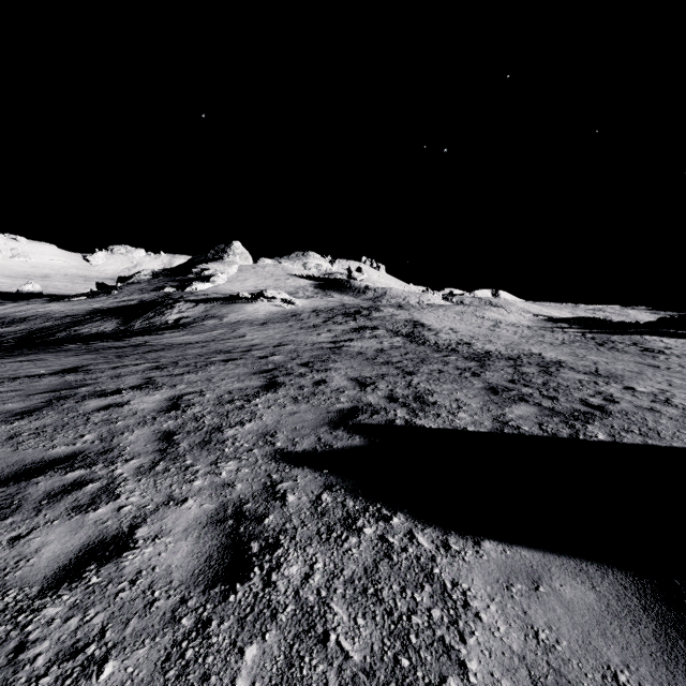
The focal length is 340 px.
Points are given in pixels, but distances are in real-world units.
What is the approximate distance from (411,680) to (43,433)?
542 cm

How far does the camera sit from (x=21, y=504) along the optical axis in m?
3.17

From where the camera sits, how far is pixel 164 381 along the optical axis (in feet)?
26.1

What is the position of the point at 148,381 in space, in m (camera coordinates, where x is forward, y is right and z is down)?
(7.91, -4.48, 0.88)

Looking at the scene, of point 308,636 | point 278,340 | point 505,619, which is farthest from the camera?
point 278,340

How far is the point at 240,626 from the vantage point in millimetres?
2064

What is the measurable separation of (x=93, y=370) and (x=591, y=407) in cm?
1183

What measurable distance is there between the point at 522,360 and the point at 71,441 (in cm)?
1467

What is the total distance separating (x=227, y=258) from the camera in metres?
75.4

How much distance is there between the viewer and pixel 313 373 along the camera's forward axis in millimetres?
9266

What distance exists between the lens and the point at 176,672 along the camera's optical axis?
1803 millimetres

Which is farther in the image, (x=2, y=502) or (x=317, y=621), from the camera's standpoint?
(x=2, y=502)

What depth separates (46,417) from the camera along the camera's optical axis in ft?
17.6

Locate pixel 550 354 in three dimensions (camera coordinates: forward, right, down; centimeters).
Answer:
(1716, 1037, 56)

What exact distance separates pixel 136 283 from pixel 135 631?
240 feet

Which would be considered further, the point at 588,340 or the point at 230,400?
the point at 588,340

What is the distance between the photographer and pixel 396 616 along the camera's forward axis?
2154 millimetres

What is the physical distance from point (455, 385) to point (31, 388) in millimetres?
9318

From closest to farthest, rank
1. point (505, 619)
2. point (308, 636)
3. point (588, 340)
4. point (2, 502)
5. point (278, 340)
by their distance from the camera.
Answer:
point (308, 636) → point (505, 619) → point (2, 502) → point (278, 340) → point (588, 340)

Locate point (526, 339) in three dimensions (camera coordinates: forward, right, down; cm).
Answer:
(2388, 1280, -26)

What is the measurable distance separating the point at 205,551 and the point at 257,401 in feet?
13.1

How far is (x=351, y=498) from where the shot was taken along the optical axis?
343cm

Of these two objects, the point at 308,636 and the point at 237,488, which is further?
the point at 237,488
